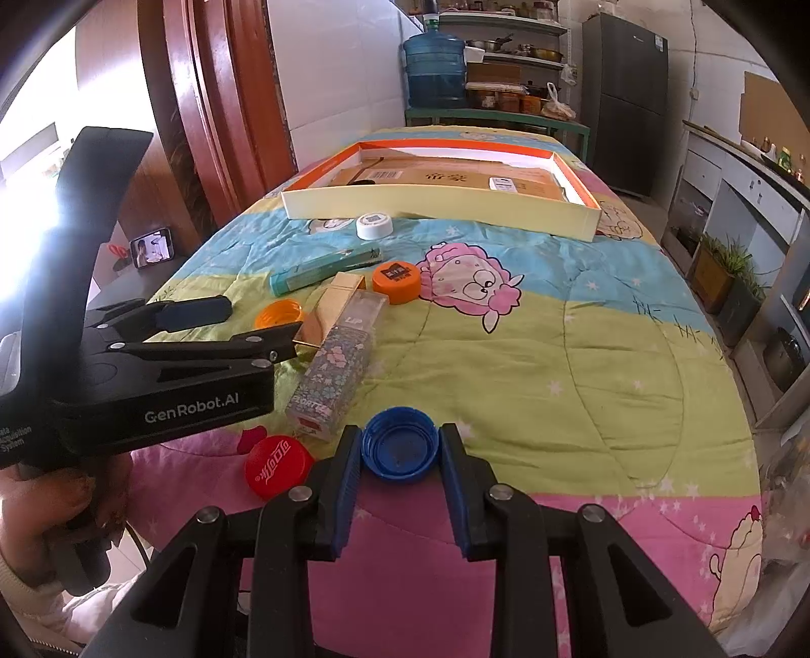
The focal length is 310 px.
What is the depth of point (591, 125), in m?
1.457
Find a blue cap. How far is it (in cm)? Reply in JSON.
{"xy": [400, 439], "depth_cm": 12.2}
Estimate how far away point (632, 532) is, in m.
0.086
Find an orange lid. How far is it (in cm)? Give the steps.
Pixel: (398, 279)
Edge pixels: (373, 285), (420, 279)
Span in the image = sqrt((420 - 373)**2 + (285 - 279)**2) = 47 px
Physical span ~ 2.8 cm
Distance from the camera = focal length * physical span / span in the image = 310 * 2.8 / 47 = 18.5 cm
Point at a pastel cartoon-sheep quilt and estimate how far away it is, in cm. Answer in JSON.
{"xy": [575, 364], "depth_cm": 14.7}
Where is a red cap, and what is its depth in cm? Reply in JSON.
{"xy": [277, 464], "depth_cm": 11.2}
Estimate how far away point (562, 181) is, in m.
0.312
